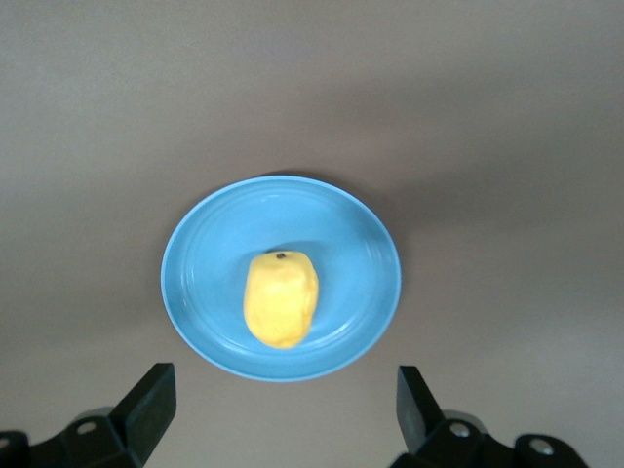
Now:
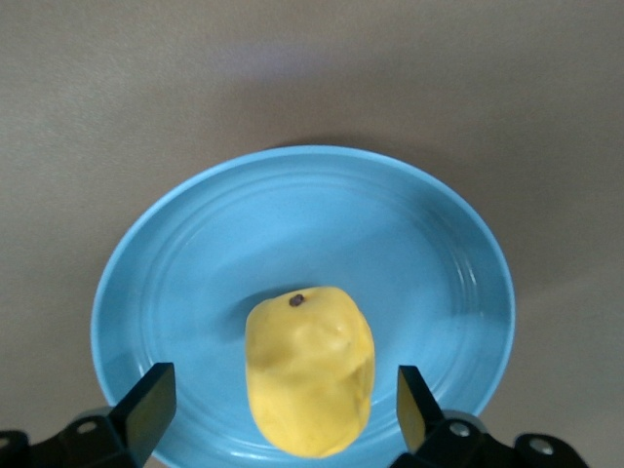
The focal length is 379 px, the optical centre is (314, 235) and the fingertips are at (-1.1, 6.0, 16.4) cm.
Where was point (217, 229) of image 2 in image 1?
[239, 212]
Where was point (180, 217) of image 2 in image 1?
[219, 203]
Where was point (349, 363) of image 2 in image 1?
[302, 293]
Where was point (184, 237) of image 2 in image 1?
[220, 213]
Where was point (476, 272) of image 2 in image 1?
[381, 253]
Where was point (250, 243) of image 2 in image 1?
[257, 221]
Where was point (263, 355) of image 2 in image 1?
[258, 281]
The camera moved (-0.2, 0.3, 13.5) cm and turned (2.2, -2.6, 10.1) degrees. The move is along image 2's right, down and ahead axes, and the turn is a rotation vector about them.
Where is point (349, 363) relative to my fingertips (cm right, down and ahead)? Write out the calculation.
In image 1: (302, 293)
Lens distortion: small
Corrected for the turn = (302, 293) rotated by (-2.2, 2.6, -10.1) degrees = (331, 308)
Disparity in y = 308 - 363 = -55 px
Pixels from centre = 308 - 235 = 73 px
Depth = (focal length * move down - pixels from centre * move ahead) / disparity = (379 * 0.3 - 73 * 13.5) / (-55) = (113.7 - 985.5) / (-55) = -871.8 / (-55) = 15.9 cm
Right of the camera = (x - centre x) * depth / focal length = (349 - 314) * 15.9 / 379 = 1.5 cm
Down from the camera = (y - centre y) * depth / focal length = (363 - 235) * 15.9 / 379 = 5.4 cm
Offset = (right, down, depth) - fingertips = (1.5, 5.4, 15.9) - (-1.1, 6.0, 16.4) = (2.6, -0.6, -0.5) cm
Would closing now pinch that exact spot? maybe
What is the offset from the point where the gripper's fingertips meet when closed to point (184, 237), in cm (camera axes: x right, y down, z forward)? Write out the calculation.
In image 1: (220, 213)
Lens distortion: small
Corrected for the turn = (220, 213) rotated by (-2.2, 2.6, -10.1) degrees = (237, 243)
Disparity in x = 237 - 184 = 53 px
Pixels from centre = 237 - 314 = -77 px
Depth = (focal length * move right - pixels from centre * move ahead) / disparity = (379 * (-0.2) - (-77) * 13.5) / 53 = (-75.8 - (-1039.5)) / 53 = 963.7 / 53 = 18.2 cm
Right of the camera = (x - centre x) * depth / focal length = (184 - 314) * 18.2 / 379 = -6.2 cm
Down from the camera = (y - centre y) * depth / focal length = (237 - 235) * 18.2 / 379 = 0.1 cm
Offset = (right, down, depth) - fingertips = (-6.2, 0.1, 18.2) - (-1.1, 6.0, 16.4) = (-5.1, -5.9, 1.8) cm
Would closing now pinch that exact spot? no
